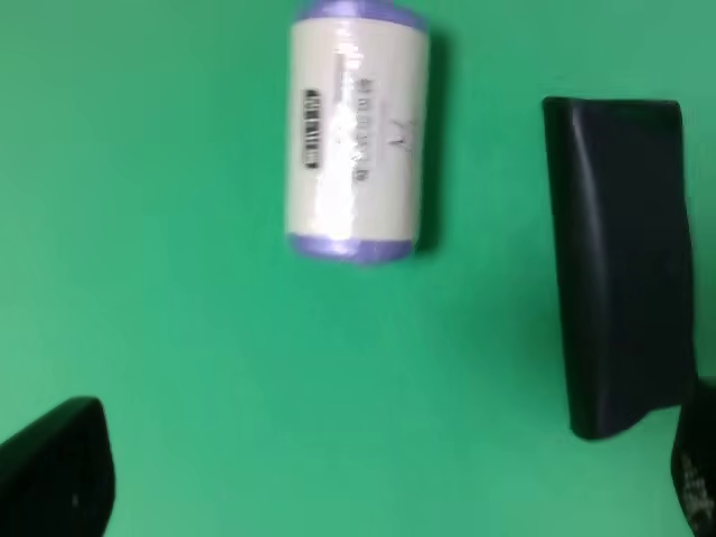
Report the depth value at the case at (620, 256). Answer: 30.9 centimeters
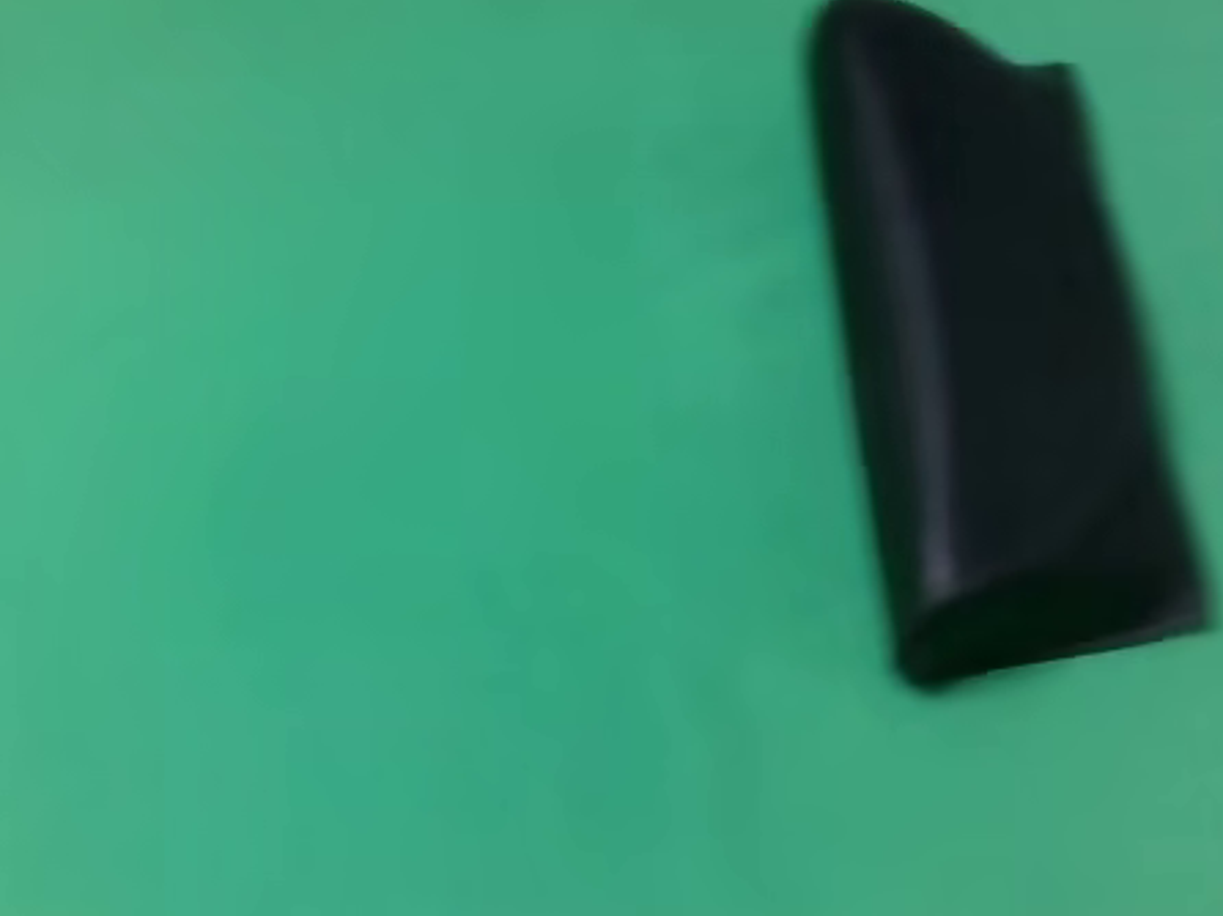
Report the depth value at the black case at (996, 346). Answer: 35.0 centimeters
